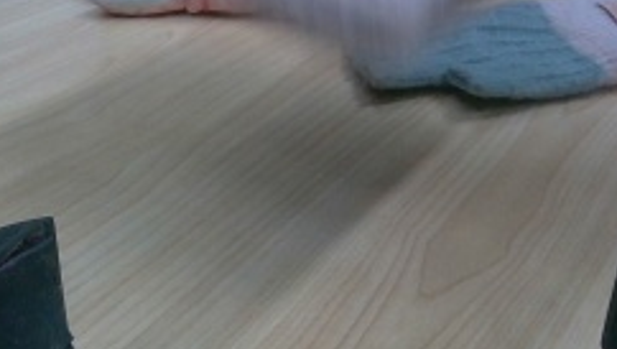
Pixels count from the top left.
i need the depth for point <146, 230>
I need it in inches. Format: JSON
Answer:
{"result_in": 7.6}
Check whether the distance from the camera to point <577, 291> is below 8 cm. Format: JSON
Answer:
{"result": false}
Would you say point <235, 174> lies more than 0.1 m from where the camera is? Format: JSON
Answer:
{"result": true}
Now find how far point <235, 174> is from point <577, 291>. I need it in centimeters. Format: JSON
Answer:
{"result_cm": 12.6}
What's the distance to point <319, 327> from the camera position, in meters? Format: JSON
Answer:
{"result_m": 0.156}
